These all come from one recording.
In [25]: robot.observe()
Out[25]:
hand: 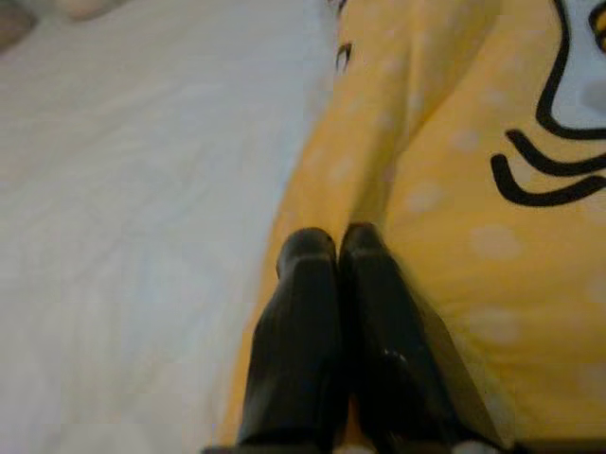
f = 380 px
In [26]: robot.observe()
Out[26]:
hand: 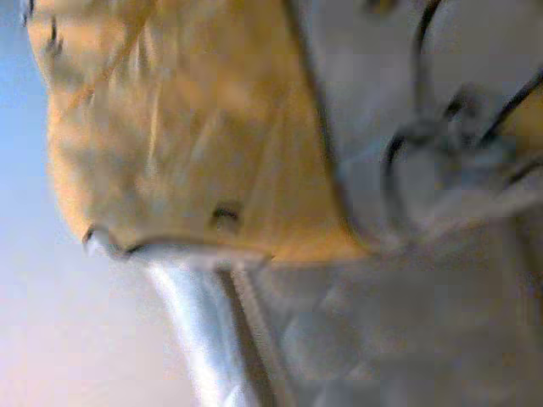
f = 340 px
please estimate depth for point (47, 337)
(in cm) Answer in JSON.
{"value_cm": 31.8}

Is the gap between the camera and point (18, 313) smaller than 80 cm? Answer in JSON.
{"value": true}

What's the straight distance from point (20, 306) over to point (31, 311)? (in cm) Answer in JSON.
{"value_cm": 1.2}

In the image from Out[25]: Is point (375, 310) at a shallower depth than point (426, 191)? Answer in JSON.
{"value": true}

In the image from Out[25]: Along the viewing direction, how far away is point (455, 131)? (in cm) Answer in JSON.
{"value_cm": 11.4}

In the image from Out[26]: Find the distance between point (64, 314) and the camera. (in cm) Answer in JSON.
{"value_cm": 32.6}

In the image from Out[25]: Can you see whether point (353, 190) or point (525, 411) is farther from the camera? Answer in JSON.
{"value": "point (353, 190)"}

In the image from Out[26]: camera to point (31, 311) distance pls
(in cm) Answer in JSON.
{"value_cm": 32.4}

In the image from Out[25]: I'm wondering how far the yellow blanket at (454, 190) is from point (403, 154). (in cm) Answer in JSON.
{"value_cm": 1.9}

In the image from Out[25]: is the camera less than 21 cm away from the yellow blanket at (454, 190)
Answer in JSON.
{"value": true}

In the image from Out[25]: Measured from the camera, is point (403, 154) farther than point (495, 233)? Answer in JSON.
{"value": true}

